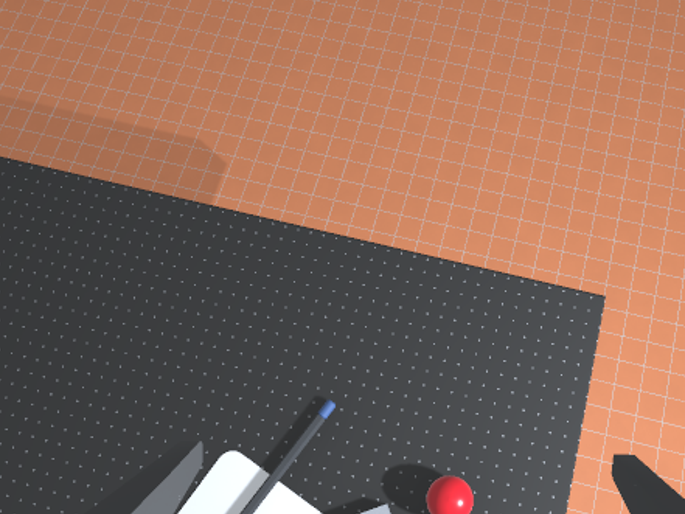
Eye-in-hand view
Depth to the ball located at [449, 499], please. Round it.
39 cm or so.

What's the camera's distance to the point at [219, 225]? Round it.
Roughly 52 cm.

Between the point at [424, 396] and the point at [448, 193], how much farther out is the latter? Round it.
It's 87 cm deeper.

